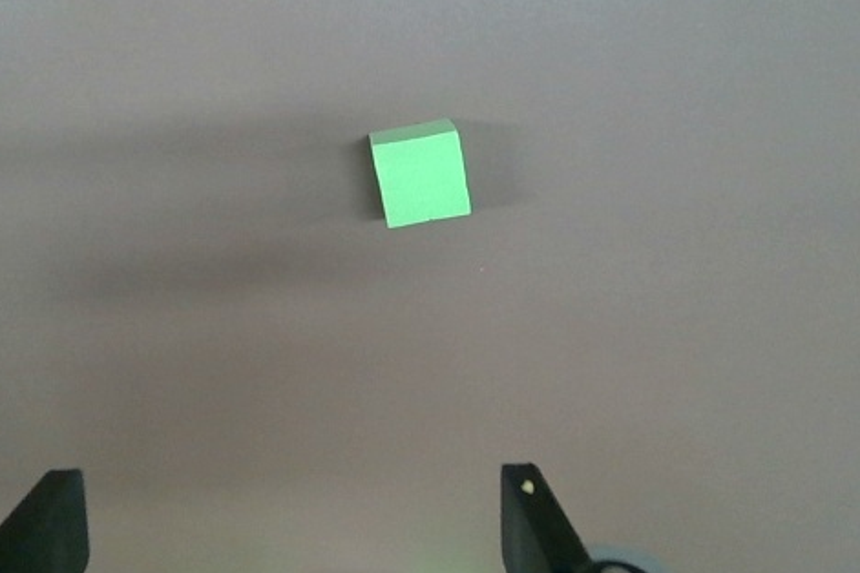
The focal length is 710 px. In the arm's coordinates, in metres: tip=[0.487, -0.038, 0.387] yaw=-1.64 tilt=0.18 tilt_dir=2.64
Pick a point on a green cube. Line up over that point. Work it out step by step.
Green cube: pixel (420, 156)
Where the gripper would land: (361, 155)
Error right in the picture: about 0.042 m
Error up in the picture: about 0.010 m
Picture right, in the arm's axes = (cos(yaw), sin(yaw)) = (cos(-1.64), sin(-1.64)) = (-0.069, -0.998)
Picture up, in the arm's axes = (-sin(yaw), cos(yaw)) = (0.998, -0.069)
Move = error right * picture right + error up * picture up = 0.042 * (-0.069, -0.998) + 0.010 * (0.998, -0.069) = (0.007, -0.043) m
Target = tip + move = (0.487, -0.038) + (0.007, -0.043) = (0.494, -0.081) m
Length of the move = sqrt(0.007^2 + (-0.043)^2) = 0.044 m
Lined up before the move (within 0.02 m)? 0.044 >= 0.02, so no
